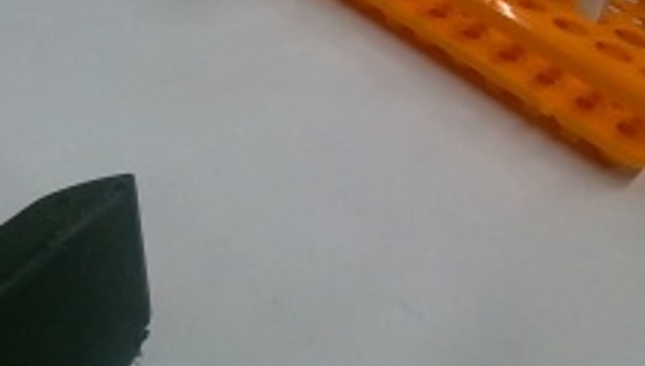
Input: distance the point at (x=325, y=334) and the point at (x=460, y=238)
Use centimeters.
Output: 6.8 centimeters
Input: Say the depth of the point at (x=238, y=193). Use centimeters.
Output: Depth: 24.2 centimeters.
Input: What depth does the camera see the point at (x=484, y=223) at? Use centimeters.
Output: About 25.0 centimeters from the camera.
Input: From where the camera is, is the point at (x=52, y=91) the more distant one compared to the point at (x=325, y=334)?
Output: yes
